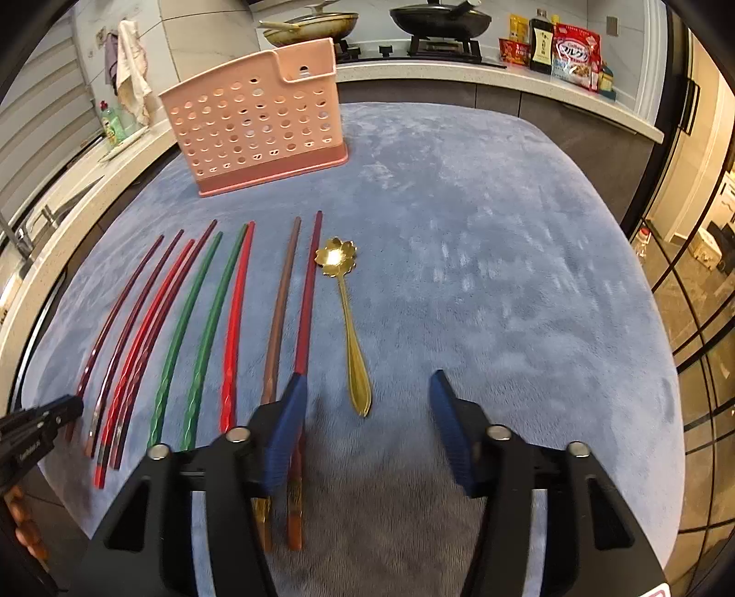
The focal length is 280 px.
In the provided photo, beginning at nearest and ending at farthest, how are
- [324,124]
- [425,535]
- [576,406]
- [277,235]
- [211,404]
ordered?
[425,535]
[576,406]
[211,404]
[277,235]
[324,124]

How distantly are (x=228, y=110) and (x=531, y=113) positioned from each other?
2.344 ft

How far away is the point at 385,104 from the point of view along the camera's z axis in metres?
0.42

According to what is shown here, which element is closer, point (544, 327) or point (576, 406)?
point (576, 406)

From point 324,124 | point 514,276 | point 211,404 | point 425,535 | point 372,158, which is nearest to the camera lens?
point 425,535

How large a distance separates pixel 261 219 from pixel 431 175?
169 mm

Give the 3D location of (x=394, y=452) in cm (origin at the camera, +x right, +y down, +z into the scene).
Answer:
(1.2, 7.1, 12.7)

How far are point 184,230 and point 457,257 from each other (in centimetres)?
26.7

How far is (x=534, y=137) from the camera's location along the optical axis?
0.32 m

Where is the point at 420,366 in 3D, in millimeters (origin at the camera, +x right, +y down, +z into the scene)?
(28, 31, 151)

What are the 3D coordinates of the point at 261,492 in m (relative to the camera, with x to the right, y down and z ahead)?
(-0.030, 0.050, 0.062)

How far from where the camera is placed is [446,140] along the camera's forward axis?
0.31 m

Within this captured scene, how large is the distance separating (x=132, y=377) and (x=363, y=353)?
17.4cm

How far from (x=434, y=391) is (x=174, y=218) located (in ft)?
1.08

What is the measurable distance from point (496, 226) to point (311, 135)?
0.20 m

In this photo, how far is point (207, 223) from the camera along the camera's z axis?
24.8cm

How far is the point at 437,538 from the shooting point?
99 millimetres

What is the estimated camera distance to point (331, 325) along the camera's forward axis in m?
0.17

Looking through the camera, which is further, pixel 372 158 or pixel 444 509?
pixel 372 158

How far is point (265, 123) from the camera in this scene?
0.23 metres

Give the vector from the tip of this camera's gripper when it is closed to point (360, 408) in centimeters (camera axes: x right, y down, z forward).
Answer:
(-0.6, 1.5, 1.1)

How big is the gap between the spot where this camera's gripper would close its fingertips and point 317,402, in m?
0.04

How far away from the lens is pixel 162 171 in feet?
1.27

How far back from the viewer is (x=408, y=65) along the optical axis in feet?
1.58

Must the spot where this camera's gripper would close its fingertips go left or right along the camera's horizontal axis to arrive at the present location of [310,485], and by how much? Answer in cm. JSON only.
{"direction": "left", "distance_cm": 3.0}

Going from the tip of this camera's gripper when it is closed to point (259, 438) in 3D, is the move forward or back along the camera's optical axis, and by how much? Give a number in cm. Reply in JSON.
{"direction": "back", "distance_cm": 5.2}

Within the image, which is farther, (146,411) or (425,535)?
(146,411)
